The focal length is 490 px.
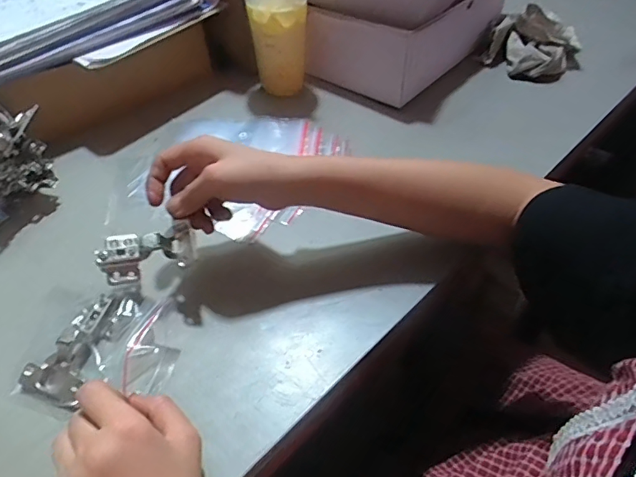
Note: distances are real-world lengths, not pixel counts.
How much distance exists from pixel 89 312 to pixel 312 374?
0.208 meters

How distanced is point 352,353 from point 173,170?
23.2 cm

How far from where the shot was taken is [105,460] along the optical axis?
11.94 inches

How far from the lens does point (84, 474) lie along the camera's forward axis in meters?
0.296

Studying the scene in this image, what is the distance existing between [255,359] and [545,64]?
594mm

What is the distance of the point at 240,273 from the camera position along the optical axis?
0.481 meters

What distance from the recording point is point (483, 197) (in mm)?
443

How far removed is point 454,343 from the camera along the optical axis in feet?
1.960

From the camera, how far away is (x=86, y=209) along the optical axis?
55.5 cm

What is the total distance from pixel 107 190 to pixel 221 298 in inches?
8.92

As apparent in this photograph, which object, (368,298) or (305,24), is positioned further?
(305,24)

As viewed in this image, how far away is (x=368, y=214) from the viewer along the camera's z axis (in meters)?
0.467

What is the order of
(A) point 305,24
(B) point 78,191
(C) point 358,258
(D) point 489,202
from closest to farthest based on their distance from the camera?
(D) point 489,202
(C) point 358,258
(B) point 78,191
(A) point 305,24

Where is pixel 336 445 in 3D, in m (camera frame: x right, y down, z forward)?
(0.025, 0.282, 0.664)

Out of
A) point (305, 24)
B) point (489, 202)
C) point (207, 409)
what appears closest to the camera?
point (207, 409)

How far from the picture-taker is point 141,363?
41.2cm

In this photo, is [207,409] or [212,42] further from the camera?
[212,42]

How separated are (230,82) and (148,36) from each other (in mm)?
156

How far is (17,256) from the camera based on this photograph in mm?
505

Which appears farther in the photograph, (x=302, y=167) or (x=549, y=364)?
(x=549, y=364)

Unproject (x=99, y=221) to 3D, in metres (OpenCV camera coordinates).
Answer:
(-0.245, -0.020, 0.541)

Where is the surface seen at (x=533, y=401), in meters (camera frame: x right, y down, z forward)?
(0.256, 0.194, 0.584)

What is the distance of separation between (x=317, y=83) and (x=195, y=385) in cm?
48.4
